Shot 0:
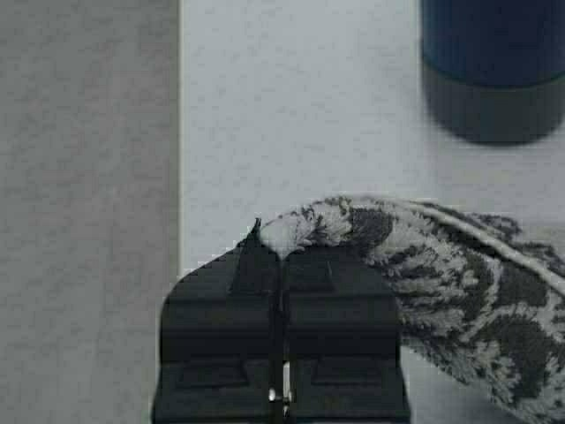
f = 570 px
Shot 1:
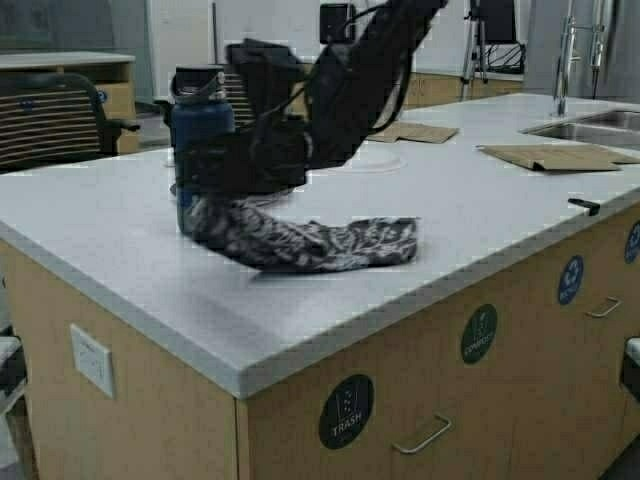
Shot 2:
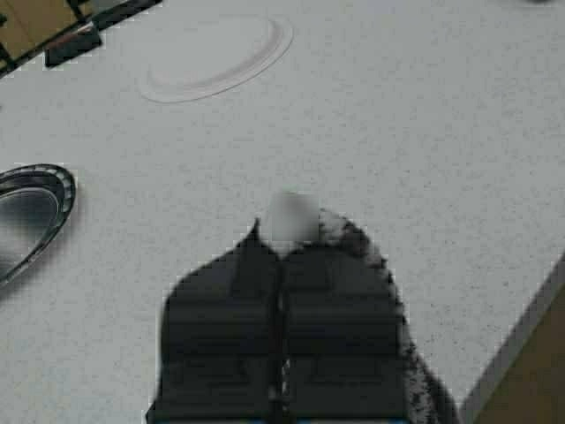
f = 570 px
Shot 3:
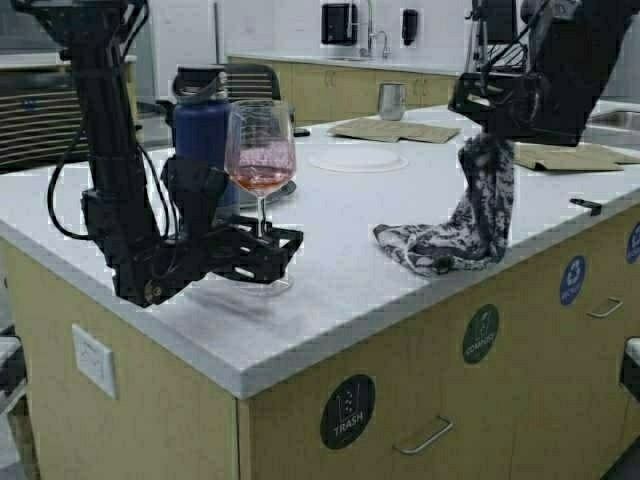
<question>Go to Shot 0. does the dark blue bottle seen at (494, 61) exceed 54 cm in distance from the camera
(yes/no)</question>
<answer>no</answer>
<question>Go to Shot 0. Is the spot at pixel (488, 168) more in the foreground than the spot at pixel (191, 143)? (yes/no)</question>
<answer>yes</answer>
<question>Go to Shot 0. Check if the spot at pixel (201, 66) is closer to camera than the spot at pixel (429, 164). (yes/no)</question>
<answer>no</answer>
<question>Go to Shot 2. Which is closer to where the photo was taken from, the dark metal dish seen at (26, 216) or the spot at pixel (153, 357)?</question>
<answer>The spot at pixel (153, 357) is in front.</answer>
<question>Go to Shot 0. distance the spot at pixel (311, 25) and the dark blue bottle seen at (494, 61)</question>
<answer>Roughly 18.7 cm.</answer>
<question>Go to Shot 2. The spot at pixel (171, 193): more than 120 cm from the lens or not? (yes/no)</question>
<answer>no</answer>
